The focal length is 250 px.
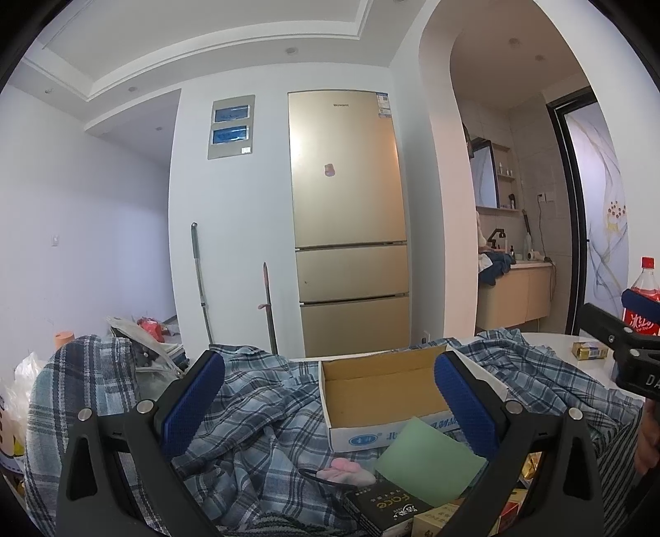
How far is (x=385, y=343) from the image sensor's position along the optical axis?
3.949ft

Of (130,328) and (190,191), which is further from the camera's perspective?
(190,191)

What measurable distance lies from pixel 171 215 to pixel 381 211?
1425 mm

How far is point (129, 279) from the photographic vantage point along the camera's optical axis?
7.886 ft

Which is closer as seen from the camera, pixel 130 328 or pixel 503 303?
pixel 130 328

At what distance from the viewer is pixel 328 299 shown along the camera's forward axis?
116.0 cm

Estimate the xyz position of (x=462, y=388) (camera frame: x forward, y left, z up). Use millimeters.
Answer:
(81, -51, -42)

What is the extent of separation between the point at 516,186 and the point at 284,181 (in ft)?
6.498

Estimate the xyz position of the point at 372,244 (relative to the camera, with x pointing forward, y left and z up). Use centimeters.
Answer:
(115.0, -19.7, 15.6)

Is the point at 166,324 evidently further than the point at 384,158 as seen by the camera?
Yes

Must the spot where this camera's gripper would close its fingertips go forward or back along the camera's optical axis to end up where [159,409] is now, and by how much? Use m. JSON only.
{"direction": "back", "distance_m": 0.068}

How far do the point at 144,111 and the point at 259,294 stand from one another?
84.75 inches

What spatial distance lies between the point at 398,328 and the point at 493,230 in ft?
4.205

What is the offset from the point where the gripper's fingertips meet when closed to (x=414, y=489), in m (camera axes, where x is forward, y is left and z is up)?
(0.033, -0.079, -0.160)

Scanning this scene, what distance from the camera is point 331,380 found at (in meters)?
0.411

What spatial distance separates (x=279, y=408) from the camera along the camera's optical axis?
0.312m

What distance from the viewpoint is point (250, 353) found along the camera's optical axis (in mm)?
455

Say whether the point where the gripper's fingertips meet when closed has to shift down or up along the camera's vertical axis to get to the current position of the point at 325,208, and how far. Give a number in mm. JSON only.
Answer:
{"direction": "up", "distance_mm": 348}

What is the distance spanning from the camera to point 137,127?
175.2cm

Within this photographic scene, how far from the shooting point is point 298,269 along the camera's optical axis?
1.134m

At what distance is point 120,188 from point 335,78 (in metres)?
2.709

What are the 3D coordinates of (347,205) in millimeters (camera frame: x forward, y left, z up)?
(1119, -78, 334)

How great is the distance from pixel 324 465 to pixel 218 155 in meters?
1.829

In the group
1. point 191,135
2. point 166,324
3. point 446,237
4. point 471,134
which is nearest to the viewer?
point 446,237

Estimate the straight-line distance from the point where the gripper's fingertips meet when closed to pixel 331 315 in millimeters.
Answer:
1045

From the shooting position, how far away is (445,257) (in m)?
1.276

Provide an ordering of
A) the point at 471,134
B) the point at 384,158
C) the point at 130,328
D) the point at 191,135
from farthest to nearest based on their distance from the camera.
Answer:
1. the point at 471,134
2. the point at 191,135
3. the point at 384,158
4. the point at 130,328
